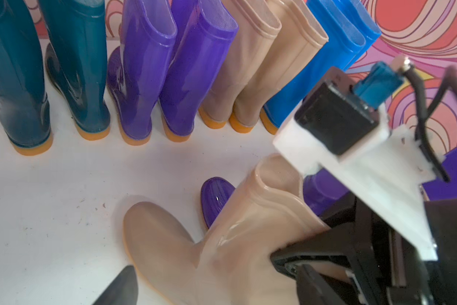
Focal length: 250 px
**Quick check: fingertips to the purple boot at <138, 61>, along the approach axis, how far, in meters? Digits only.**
0.274

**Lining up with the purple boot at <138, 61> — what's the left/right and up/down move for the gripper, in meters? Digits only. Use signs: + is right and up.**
(-0.104, 0.027)

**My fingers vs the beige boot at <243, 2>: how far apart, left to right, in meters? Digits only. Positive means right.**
0.041

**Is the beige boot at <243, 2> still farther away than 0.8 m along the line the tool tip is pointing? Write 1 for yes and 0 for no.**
0

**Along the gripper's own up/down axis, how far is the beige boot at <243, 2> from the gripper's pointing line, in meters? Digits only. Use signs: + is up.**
0.094

